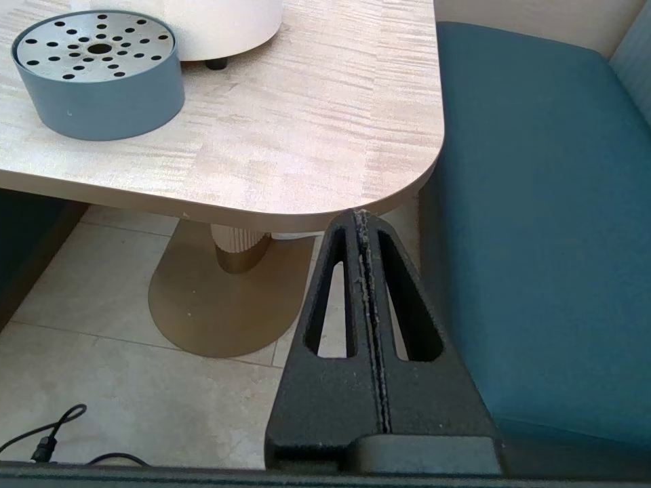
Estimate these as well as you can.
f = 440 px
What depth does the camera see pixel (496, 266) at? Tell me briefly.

71.0 cm from the camera.

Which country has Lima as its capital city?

Peru

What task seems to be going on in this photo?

No clear task is under way; the gripper is closed and empty in front of a table.

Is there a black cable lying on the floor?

Yes, a black cable is on the floor at the lower left.

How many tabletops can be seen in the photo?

There is one tabletop in view.

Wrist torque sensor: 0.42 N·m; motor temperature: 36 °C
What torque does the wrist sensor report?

0.42 N·m

